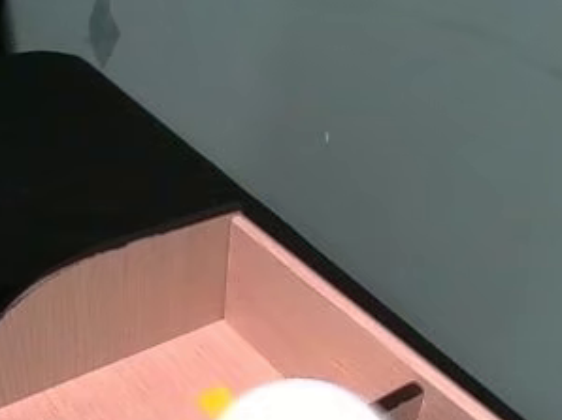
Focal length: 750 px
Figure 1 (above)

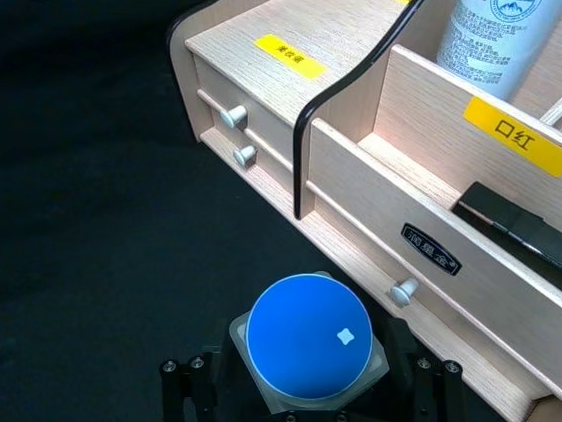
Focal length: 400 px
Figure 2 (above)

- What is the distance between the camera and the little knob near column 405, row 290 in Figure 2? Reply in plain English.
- Estimated at 20.9 centimetres.
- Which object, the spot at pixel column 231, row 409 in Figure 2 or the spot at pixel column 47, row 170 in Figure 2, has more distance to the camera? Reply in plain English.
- The spot at pixel column 47, row 170 in Figure 2, by depth.
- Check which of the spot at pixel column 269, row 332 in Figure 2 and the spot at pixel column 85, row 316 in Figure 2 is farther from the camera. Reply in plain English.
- The spot at pixel column 85, row 316 in Figure 2 is more distant.
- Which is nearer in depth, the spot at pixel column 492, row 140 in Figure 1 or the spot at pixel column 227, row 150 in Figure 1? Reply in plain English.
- The spot at pixel column 492, row 140 in Figure 1, by the look of it.
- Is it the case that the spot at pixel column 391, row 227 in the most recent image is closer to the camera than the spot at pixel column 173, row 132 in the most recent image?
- Yes.
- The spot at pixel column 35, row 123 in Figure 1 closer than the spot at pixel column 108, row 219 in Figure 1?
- No.
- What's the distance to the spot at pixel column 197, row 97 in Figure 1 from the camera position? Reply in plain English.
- About 64.1 centimetres from the camera.
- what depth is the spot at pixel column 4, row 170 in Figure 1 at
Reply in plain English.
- The spot at pixel column 4, row 170 in Figure 1 sits about 58.8 centimetres away.
